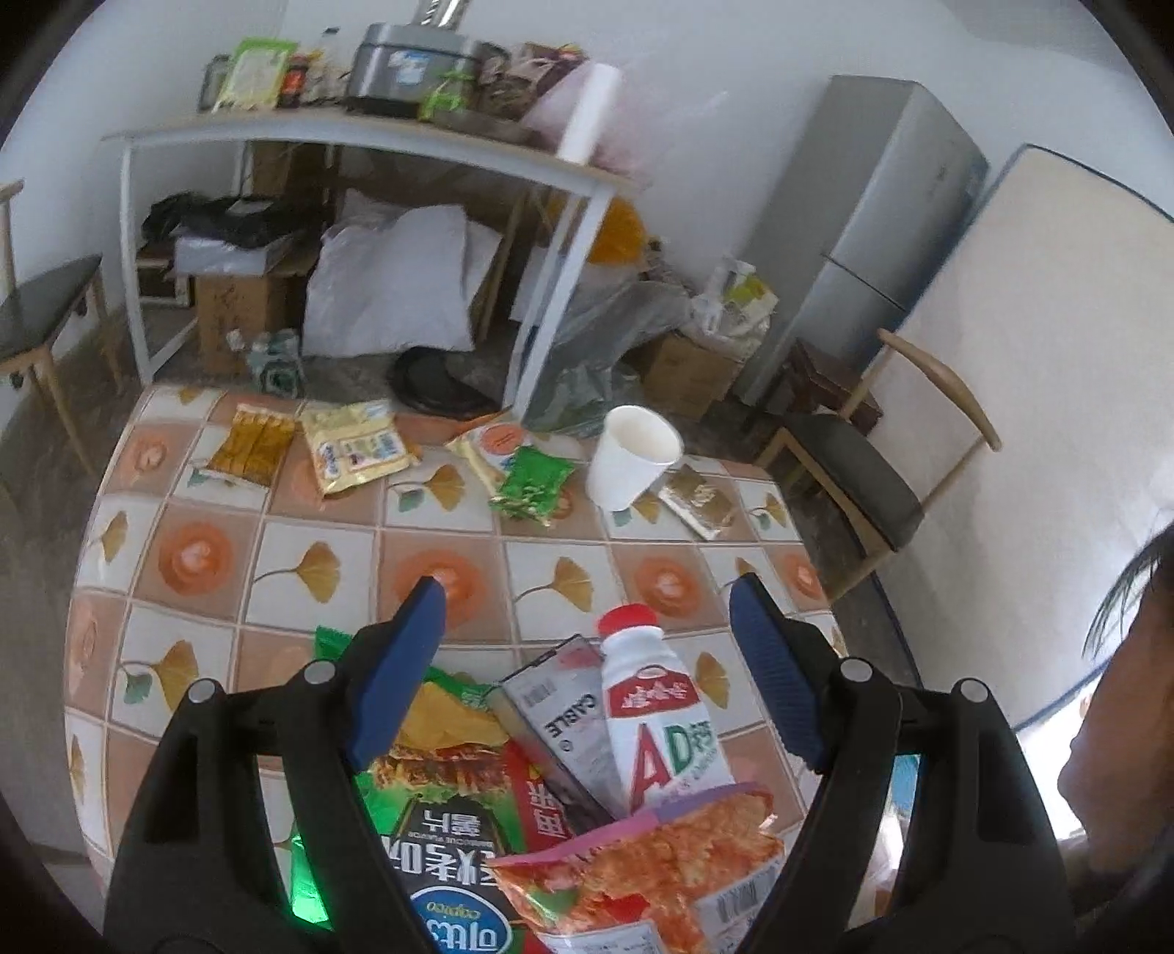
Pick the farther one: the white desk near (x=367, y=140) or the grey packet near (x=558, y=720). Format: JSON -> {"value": "white desk"}
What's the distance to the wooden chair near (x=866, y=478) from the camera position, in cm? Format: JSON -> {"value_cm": 91.1}
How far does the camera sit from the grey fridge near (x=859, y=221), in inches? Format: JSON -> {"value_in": 49.9}
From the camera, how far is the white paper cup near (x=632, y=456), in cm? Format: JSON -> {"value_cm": 37.4}
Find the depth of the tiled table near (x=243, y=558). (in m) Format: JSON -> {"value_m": 0.252}
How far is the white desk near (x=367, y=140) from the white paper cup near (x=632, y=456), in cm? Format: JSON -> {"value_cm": 68.6}
